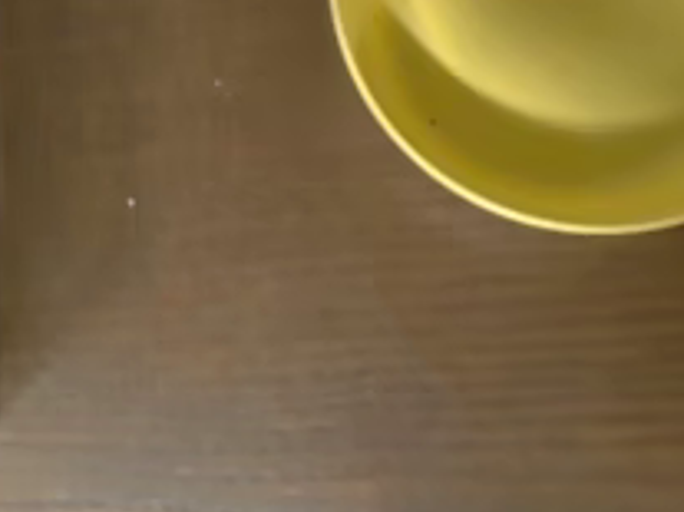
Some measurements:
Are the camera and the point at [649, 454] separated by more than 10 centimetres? yes
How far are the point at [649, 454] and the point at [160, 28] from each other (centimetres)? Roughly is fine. 17
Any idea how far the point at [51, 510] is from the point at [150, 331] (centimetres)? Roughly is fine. 5
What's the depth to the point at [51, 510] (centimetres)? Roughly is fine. 28
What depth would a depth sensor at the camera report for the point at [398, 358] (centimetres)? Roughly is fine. 28
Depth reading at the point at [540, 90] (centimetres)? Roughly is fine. 28
